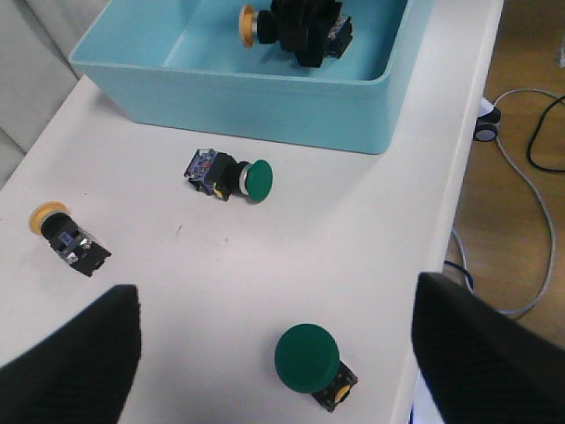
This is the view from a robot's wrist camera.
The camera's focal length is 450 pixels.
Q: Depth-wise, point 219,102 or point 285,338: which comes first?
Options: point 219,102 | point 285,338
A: point 285,338
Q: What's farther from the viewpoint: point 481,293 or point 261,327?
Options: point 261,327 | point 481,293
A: point 481,293
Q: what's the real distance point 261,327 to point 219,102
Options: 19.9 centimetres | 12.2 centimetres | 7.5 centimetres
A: 19.9 centimetres
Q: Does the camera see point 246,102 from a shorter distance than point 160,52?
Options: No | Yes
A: Yes
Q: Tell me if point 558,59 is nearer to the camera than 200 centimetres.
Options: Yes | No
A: Yes
